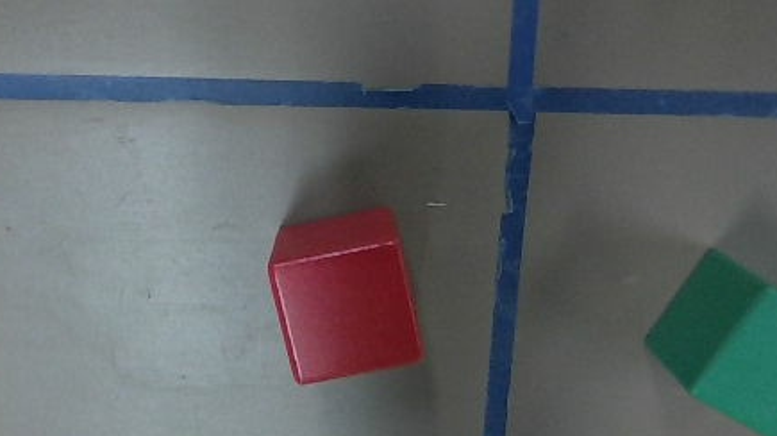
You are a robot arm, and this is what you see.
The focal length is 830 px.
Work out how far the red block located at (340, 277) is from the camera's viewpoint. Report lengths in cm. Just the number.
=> 29.4
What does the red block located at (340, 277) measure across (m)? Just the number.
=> 0.048
